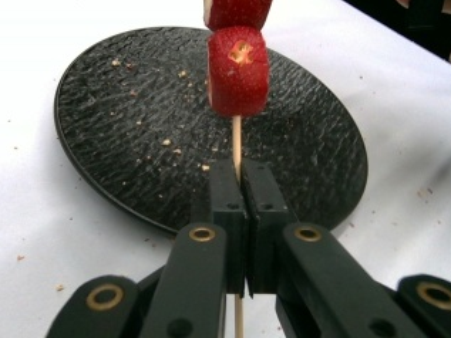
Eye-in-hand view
Give an estimate of the overall length of the red fruit slice seen at [236, 67]. (Unit: centimeters)
2.6 cm
In three-dimensional space, how far apart are the round black textured plate seen at [145, 135] and the red fruit slice seen at [236, 67] (centimeters)?
11.4 cm
For a two-finger grasp, how wide is the red fruit slice seen at [236, 67] (centimeters)?
1.8 cm
